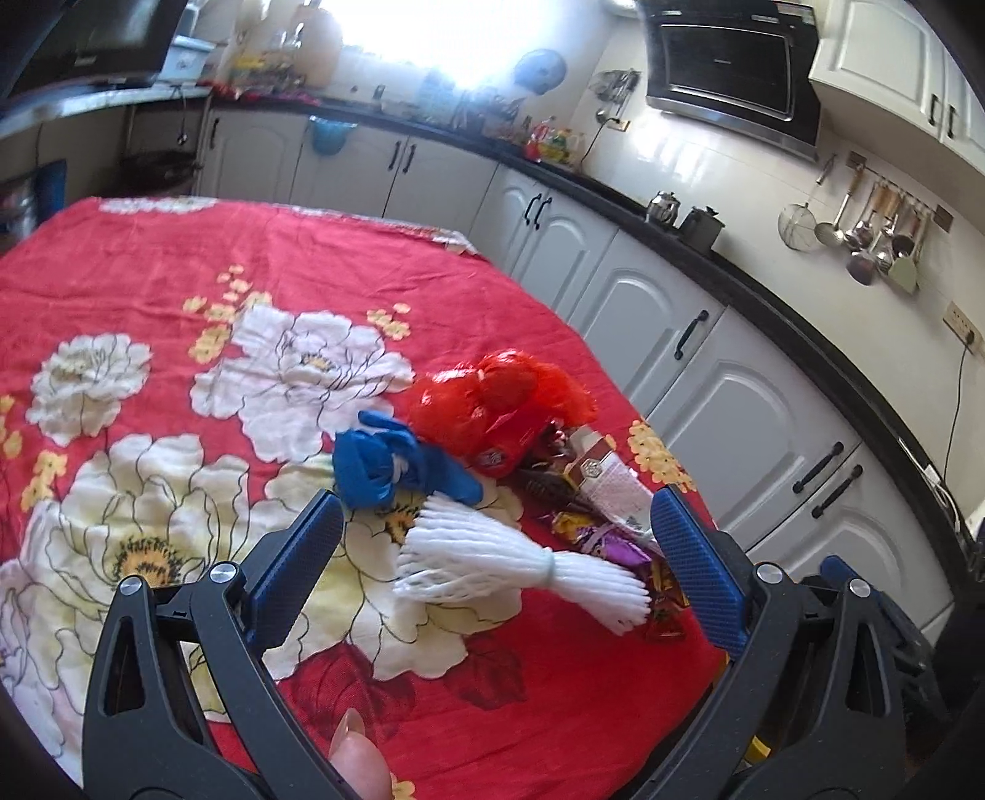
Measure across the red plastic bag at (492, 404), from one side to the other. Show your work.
Real size: about 7.2 cm
Opposite edges: (467, 363), (524, 456)
Apparent size = sqrt((524 - 467)^2 + (456 - 363)^2) = 109 px
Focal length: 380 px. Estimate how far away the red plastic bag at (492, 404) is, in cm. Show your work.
Depth = focal length * real size / apparent size = 380 * 7.2 / 109 = 25.1 cm
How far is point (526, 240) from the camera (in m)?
1.296
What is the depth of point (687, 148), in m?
1.227
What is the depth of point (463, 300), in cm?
44.3
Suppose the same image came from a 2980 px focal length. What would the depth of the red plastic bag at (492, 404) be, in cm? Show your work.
Depth = focal length * real size / apparent size = 2980 * 7.2 / 109 = 196.8 cm
